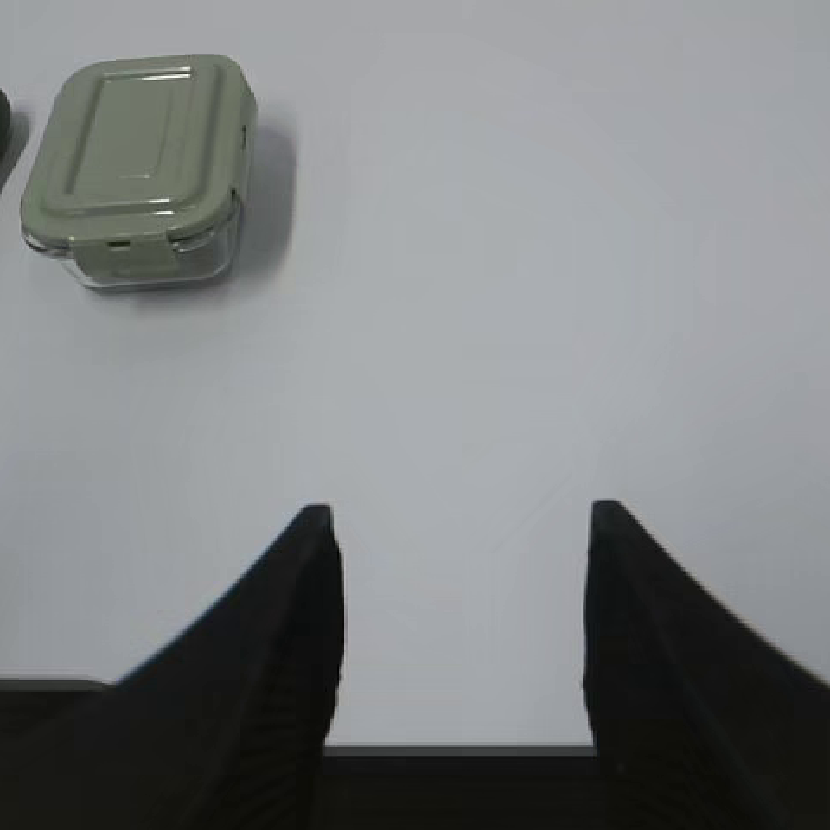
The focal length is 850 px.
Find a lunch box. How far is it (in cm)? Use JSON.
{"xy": [139, 165], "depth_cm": 41.7}
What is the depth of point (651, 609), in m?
0.088
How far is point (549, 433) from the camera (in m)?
0.392
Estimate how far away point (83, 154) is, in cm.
42.4
